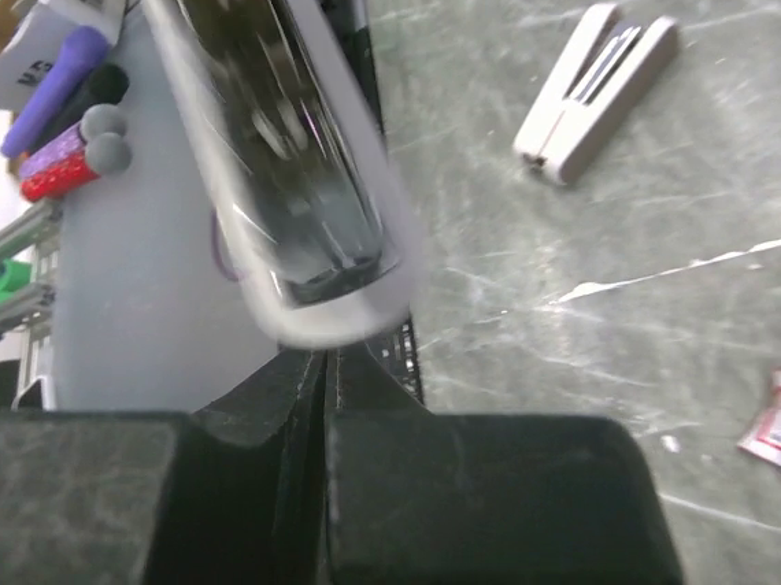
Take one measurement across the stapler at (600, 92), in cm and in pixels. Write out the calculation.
True span ≈ 5.0 cm
Edges: (556, 63), (628, 111)
Span in the image = √((628 − 556)² + (111 − 63)²) = 87 px
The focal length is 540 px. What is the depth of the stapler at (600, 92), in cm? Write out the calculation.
Distance = focal length × true span / span in the image = 540 × 5.0 / 87 = 31.0 cm
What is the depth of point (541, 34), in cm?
36.4
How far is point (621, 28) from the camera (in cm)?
33.0
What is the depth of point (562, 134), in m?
0.308
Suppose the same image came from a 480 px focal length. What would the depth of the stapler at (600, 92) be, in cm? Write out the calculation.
Distance = focal length × true span / span in the image = 480 × 5.0 / 87 = 27.6 cm
